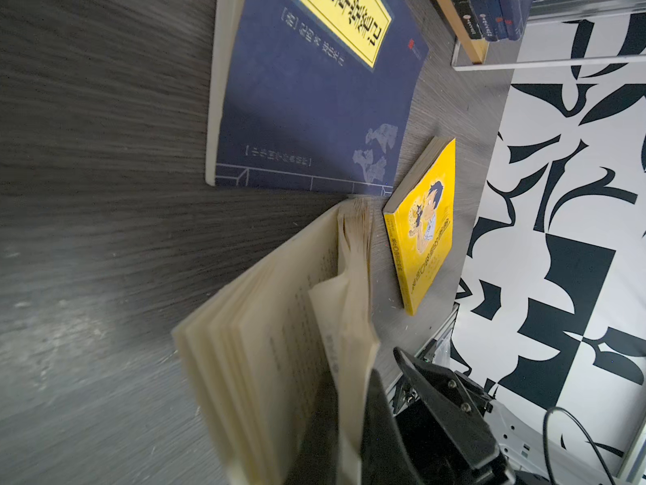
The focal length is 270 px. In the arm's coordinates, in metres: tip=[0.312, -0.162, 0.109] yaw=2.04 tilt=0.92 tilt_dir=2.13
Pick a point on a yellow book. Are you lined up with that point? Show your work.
Yellow book: pixel (424, 227)
Where the gripper would land if it went straight down: (203, 287)
Error right in the image ≈ 0.277 m
Error up in the image ≈ -0.048 m (as if seen from straight overhead; perspective puts the point's pixel above the landing spot)
Image right, in the arm's axes = (cos(yaw), sin(yaw)) = (cos(2.04), sin(2.04)) = (-0.452, 0.892)
Image up, in the arm's axes = (-sin(yaw), cos(yaw)) = (-0.892, -0.452)
Move = error right × image right + error up × image up = 0.277 × (-0.452, 0.892) + (-0.048) × (-0.892, -0.452) = (-0.082, 0.269) m
Goal = tip + move = (0.312, -0.162) + (-0.082, 0.269) = (0.230, 0.107) m
Distance to move = √((-0.082)² + 0.269²) = 0.281 m
Lined up (within 0.02 m)? 0.281 ≥ 0.02, so no
